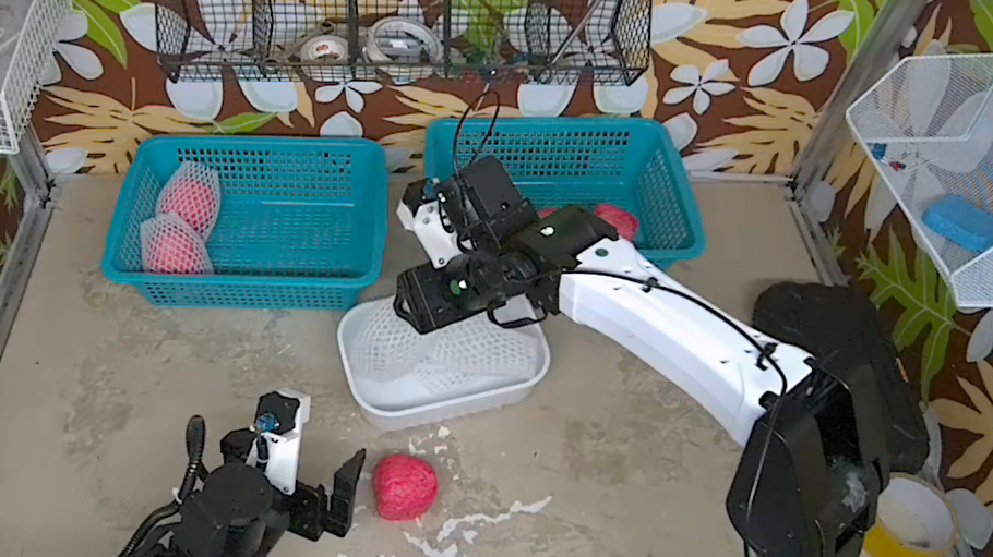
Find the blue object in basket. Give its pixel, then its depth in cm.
(964, 222), 80.2 cm
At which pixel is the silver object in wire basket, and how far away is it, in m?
(404, 41), 0.989 m
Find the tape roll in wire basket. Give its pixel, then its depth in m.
(318, 49), 0.979 m
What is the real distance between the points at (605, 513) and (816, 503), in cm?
42.2
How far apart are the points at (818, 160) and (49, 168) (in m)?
1.192
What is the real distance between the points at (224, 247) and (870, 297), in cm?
90.5
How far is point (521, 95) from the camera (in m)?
1.156
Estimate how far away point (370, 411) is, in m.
0.914
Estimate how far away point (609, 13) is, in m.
1.006
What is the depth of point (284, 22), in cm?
102.2
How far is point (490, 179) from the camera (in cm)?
69.6
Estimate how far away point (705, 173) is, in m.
1.268
